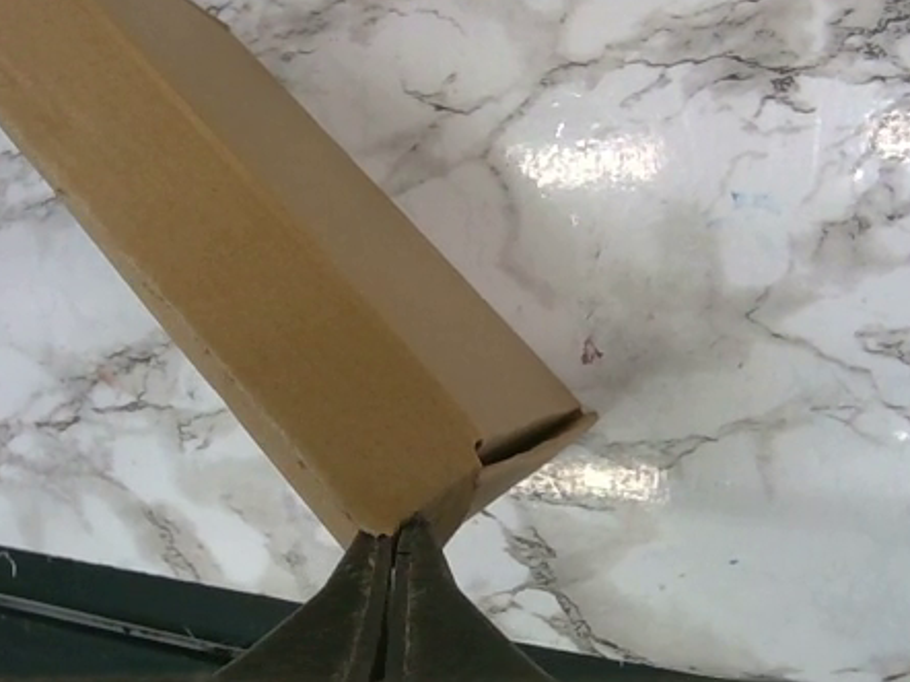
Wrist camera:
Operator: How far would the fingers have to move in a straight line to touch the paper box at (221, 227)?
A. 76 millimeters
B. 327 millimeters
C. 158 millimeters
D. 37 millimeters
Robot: A
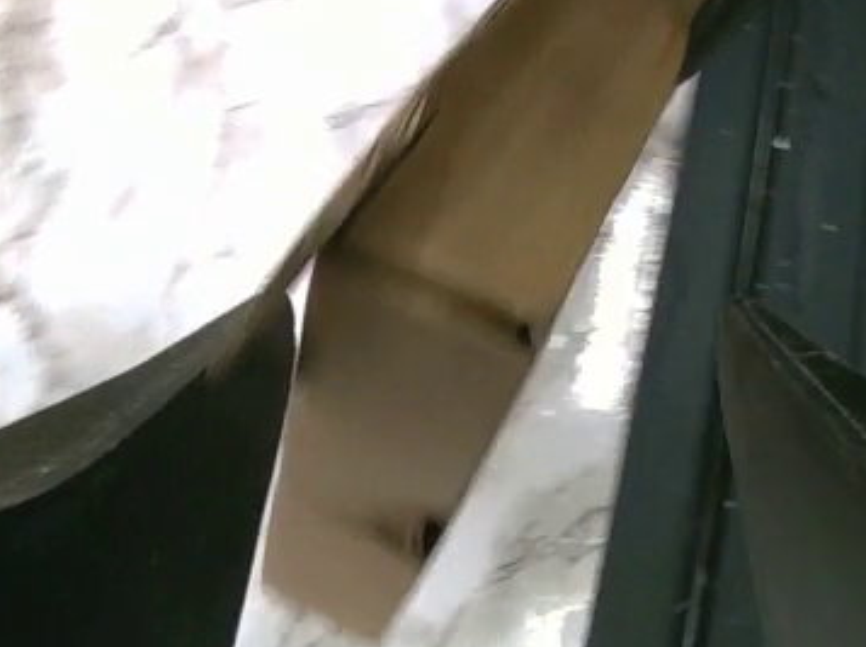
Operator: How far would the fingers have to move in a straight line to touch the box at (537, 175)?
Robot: 23 millimeters.
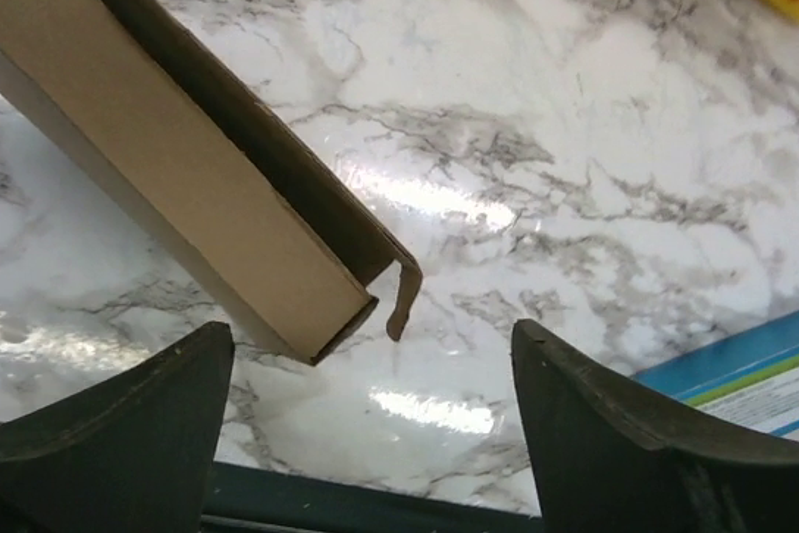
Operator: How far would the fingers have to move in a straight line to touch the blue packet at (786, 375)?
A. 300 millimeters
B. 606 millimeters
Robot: A
